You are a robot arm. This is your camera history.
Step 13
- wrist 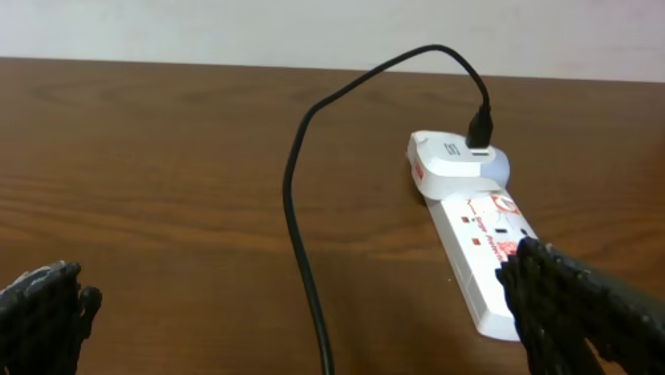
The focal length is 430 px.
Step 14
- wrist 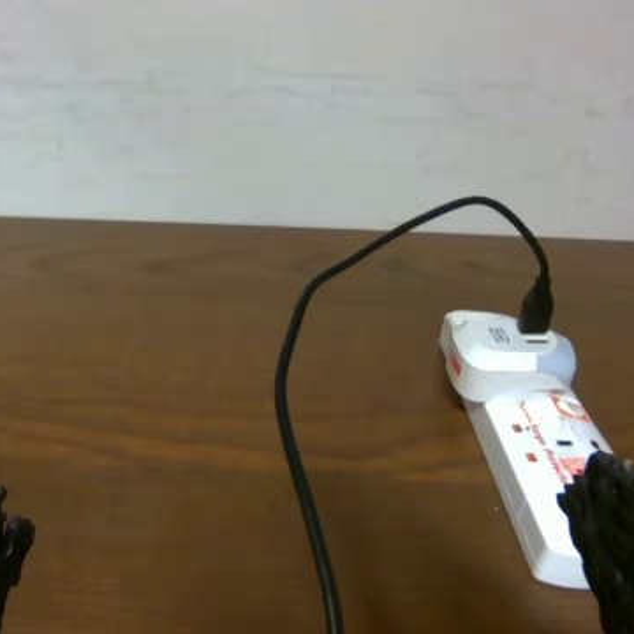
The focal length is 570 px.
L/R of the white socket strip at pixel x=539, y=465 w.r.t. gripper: right
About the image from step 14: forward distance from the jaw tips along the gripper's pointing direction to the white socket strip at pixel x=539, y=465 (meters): 0.16
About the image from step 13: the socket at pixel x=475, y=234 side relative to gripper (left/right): right
